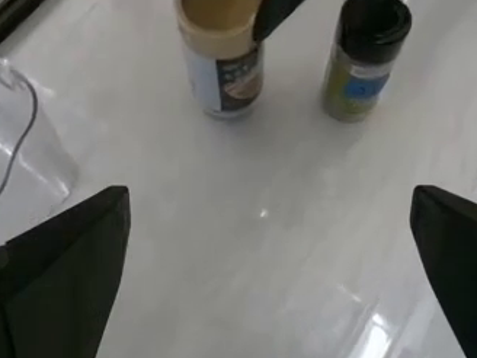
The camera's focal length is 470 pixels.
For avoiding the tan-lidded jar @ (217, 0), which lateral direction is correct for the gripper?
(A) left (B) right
(B) right
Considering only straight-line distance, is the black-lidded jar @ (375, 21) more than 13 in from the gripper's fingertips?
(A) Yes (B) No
(B) No
